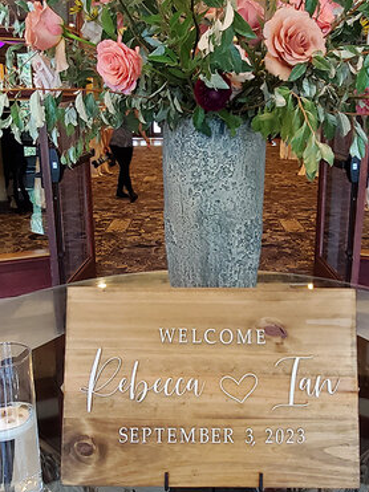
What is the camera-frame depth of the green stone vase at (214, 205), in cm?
106.2
